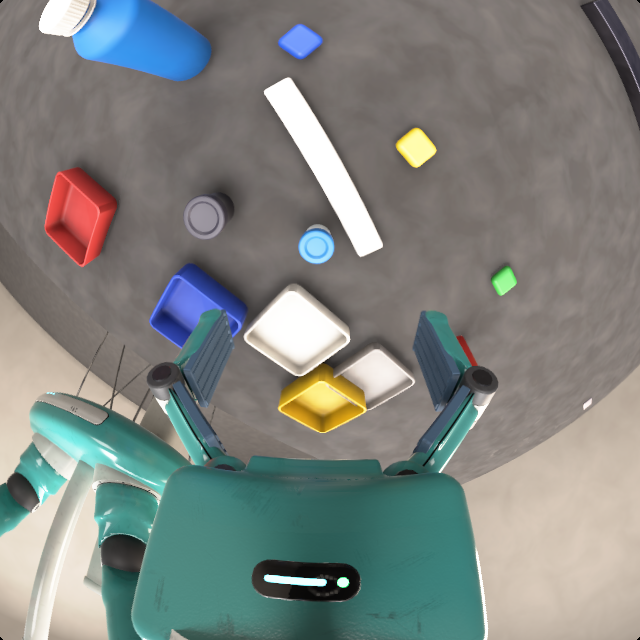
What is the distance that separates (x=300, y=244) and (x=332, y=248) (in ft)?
0.090

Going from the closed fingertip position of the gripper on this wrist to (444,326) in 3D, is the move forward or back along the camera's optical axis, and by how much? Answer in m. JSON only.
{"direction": "back", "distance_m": 0.021}

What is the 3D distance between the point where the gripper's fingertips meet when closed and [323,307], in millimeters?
151

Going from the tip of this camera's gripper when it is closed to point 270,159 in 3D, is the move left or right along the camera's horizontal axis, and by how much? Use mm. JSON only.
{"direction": "left", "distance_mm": 46}

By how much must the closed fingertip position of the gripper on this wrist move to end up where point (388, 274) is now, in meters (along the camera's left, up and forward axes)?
(-0.070, 0.052, 0.137)

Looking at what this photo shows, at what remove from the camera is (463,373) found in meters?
0.096

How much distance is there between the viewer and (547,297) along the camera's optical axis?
0.276 metres

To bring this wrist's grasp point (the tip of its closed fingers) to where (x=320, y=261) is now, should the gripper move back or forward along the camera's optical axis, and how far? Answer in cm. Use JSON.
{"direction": "forward", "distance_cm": 9.5}

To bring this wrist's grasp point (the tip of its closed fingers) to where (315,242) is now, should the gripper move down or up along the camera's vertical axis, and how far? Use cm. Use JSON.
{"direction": "up", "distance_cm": 7.0}

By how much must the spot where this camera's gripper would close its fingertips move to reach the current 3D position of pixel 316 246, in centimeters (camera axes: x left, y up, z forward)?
(0.4, 6.7, 8.9)

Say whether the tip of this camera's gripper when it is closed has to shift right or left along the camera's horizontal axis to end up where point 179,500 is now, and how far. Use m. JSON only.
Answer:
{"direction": "left", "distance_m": 0.031}

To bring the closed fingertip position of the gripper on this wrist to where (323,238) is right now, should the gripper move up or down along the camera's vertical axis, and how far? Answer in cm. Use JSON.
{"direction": "up", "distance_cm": 7.2}

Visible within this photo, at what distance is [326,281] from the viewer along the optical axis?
28.1 centimetres

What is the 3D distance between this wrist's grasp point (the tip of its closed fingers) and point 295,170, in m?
0.161

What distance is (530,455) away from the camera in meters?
1.634

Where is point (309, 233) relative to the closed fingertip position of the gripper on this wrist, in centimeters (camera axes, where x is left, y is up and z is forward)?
(1.0, 7.6, 8.1)

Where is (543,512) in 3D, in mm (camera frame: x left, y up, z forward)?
(-1757, -1513, 1217)

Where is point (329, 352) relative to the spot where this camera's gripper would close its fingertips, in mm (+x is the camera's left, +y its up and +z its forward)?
(-10, -33, 174)

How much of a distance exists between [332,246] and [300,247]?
0.027 m

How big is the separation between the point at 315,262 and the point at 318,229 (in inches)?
1.15
